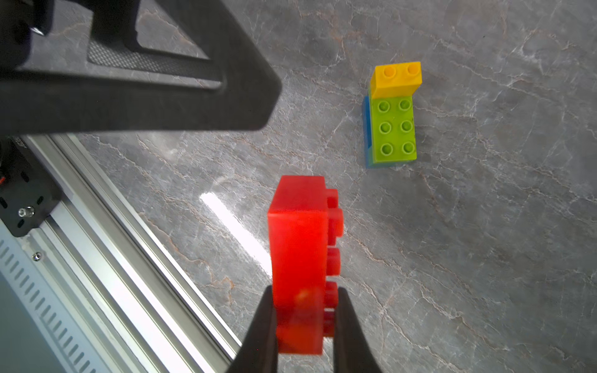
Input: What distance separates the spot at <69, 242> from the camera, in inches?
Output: The spot at <69, 242> sits about 9.8in away.
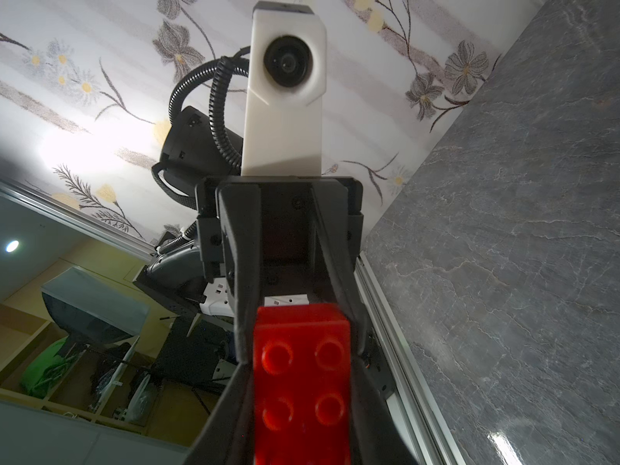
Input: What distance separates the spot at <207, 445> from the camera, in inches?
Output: The spot at <207, 445> sits about 2.4in away.
